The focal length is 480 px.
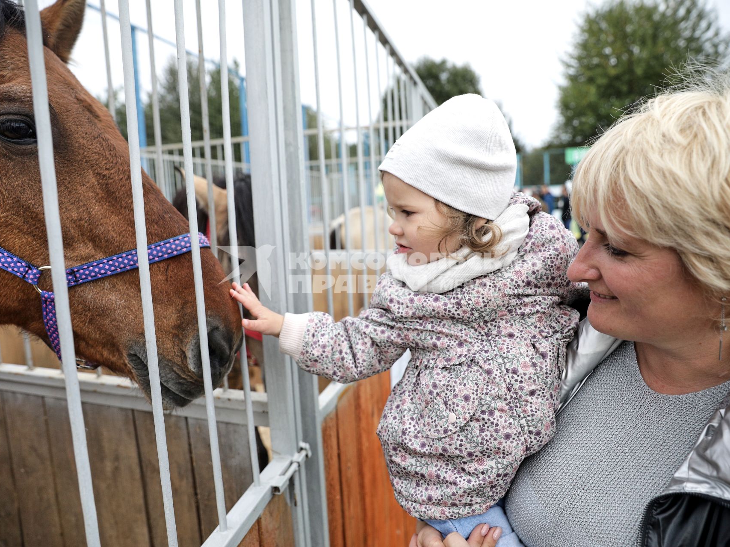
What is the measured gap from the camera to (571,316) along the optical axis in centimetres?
116

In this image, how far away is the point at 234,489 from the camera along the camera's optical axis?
2.04 m

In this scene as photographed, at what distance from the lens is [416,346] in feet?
3.89

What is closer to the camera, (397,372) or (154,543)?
(154,543)

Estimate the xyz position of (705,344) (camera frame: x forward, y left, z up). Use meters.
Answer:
(0.92, -0.66, -0.14)

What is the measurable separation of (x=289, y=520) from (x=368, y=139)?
7.03ft

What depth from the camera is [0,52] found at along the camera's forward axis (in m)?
1.14

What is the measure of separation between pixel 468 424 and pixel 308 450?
717 mm

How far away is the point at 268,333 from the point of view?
1.24 m

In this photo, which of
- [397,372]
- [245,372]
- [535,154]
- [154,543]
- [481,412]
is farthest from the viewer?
[535,154]

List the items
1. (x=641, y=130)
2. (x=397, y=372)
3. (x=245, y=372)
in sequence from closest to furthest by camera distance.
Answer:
1. (x=641, y=130)
2. (x=245, y=372)
3. (x=397, y=372)

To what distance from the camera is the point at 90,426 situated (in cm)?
223

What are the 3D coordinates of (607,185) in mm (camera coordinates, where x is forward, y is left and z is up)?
(862, -443, 160)

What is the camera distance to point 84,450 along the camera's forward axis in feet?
2.34

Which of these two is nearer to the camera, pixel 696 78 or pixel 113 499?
pixel 696 78

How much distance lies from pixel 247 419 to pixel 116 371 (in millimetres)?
361

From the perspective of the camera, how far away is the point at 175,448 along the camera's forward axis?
2.11m

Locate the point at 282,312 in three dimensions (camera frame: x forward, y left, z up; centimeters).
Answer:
(141, 24, -11)

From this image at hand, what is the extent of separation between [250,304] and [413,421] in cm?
51

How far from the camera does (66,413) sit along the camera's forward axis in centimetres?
227

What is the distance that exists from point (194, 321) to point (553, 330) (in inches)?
34.5

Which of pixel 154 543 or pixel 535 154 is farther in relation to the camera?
pixel 535 154

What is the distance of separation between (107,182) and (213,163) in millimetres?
5655
